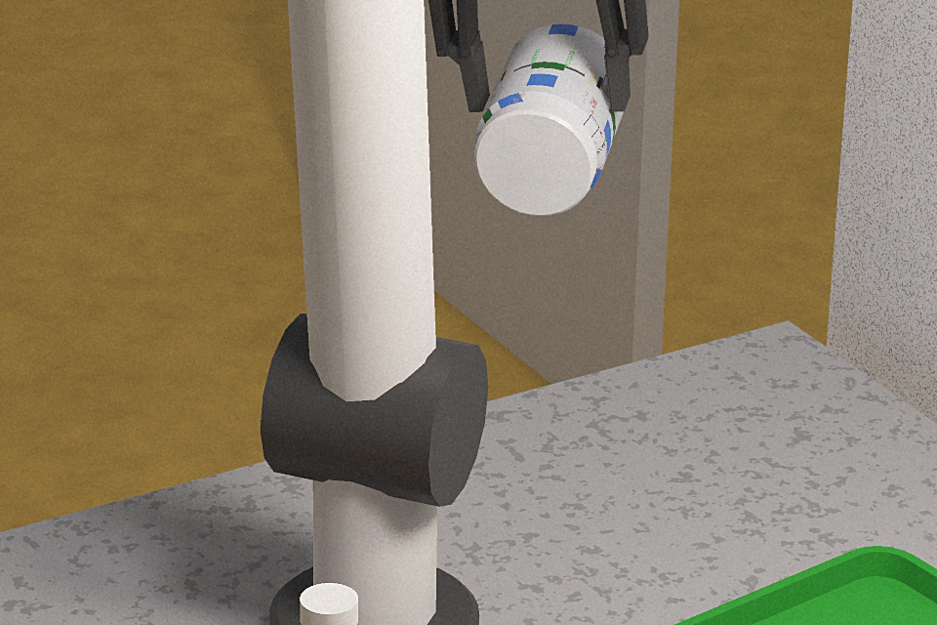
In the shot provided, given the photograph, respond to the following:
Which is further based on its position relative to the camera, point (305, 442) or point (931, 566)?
point (931, 566)

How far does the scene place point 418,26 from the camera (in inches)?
68.31

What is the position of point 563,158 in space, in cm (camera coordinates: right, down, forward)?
(6.0, -9.6, 205.1)

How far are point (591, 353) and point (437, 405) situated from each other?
232.3cm

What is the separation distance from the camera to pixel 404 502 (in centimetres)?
188.0

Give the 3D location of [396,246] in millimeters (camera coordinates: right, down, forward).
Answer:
(-39, -36, 1789)

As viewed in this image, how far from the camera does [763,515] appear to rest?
6.962ft

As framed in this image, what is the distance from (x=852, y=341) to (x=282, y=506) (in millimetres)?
490

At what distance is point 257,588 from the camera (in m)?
2.03

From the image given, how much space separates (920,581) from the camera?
203.1 centimetres

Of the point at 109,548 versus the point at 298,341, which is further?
the point at 109,548

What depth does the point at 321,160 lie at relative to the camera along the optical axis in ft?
5.79

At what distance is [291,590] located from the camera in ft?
6.45

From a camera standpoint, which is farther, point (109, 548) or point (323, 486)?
point (109, 548)

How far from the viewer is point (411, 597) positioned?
1.91 m

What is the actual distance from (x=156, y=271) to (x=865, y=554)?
2.59 m

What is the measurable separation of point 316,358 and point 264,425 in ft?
0.17
